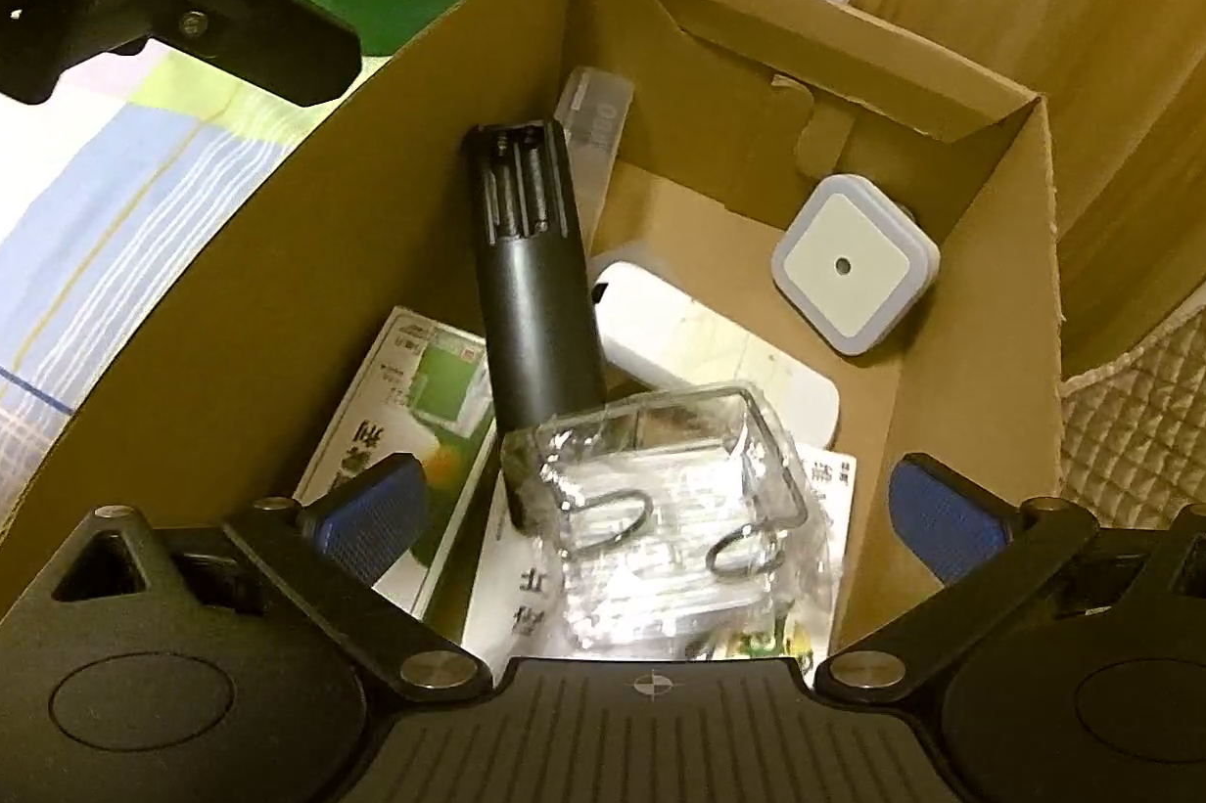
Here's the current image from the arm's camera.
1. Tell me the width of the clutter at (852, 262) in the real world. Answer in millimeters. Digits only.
67
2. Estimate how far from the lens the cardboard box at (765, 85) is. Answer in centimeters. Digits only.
31.7
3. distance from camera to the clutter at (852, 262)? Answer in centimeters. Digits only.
31.7
